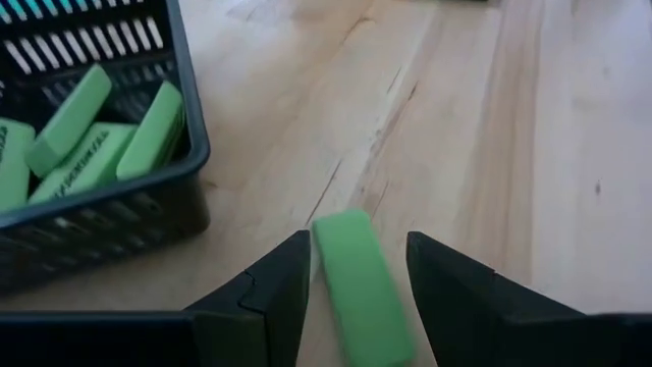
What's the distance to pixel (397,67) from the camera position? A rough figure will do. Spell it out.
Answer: One hundred ninety-two millimetres
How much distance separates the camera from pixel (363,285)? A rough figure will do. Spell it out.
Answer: One hundred ten millimetres
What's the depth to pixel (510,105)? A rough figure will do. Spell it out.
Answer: One hundred seventy-four millimetres
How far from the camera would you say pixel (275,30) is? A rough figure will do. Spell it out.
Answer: Two hundred fourteen millimetres
